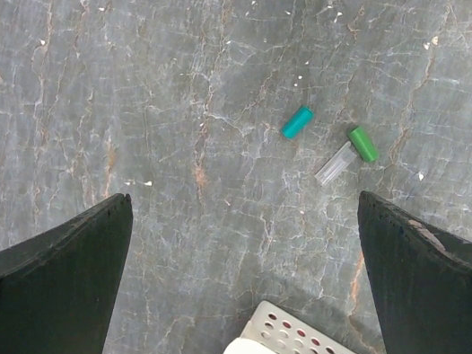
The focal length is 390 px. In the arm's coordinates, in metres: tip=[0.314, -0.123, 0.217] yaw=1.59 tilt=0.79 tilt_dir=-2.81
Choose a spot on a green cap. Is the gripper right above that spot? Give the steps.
Green cap: pixel (357, 135)
Spot straight below the gripper: (316, 142)
Offset right in the picture: about 0.035 m
Offset up in the picture: about 0.007 m
Picture right, in the arm's axes = (cos(yaw), sin(yaw)) = (cos(1.59), sin(1.59)) = (-0.019, 1.000)
Picture up, in the arm's axes = (-sin(yaw), cos(yaw)) = (-1.000, -0.019)
Move = offset right * picture right + offset up * picture up = 0.035 * (-0.019, 1.000) + 0.007 * (-1.000, -0.019) = (-0.008, 0.035) m
New position = tip + move = (0.314, -0.123) + (-0.008, 0.035) = (0.306, -0.088) m
Distance to move = sqrt((-0.008)^2 + 0.035^2) = 0.036 m
Lined up (within 0.02 m)? 0.036 >= 0.02, so no
